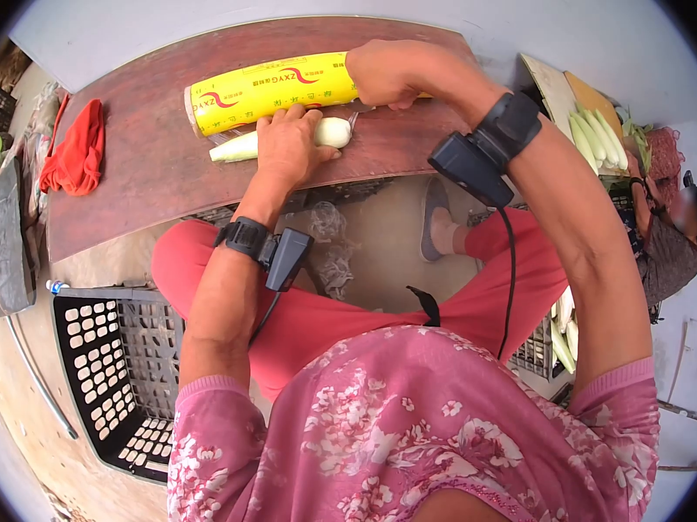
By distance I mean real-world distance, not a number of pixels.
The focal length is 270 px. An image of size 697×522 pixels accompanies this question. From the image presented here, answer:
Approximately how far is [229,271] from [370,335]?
7.43 inches

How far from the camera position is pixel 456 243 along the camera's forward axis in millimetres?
608

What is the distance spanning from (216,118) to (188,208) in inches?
5.48

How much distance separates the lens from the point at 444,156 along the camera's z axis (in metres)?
0.179

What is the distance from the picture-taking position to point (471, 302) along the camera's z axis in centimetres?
37.9

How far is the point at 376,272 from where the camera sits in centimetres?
69.3

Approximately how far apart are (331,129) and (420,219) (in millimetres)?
439

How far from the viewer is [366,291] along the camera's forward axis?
0.691 m

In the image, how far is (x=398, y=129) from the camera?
40.8 cm

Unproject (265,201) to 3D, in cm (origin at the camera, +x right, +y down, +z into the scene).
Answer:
(-8.9, -6.4, 27.5)

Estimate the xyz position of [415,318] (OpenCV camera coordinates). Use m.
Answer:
(0.101, 0.086, 0.389)

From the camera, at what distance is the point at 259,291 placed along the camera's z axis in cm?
28.1

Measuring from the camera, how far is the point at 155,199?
0.328 m

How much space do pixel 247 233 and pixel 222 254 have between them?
0.115 ft

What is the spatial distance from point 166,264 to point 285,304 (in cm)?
16.2

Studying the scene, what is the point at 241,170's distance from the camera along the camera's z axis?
1.179 feet

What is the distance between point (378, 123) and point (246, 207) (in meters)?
0.266

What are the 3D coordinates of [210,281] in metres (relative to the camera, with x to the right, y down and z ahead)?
(-0.139, 0.020, 0.245)
